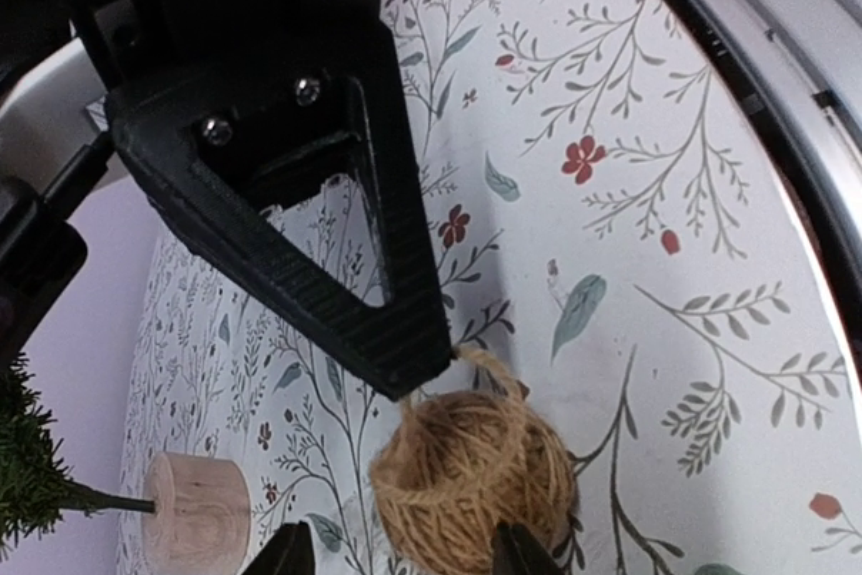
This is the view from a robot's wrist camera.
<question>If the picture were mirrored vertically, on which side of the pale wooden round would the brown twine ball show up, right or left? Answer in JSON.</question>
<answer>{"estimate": "right"}</answer>
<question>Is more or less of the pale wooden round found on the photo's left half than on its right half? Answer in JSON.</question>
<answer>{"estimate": "more"}</answer>
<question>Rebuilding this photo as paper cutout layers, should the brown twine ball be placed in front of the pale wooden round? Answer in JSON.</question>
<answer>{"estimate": "yes"}</answer>
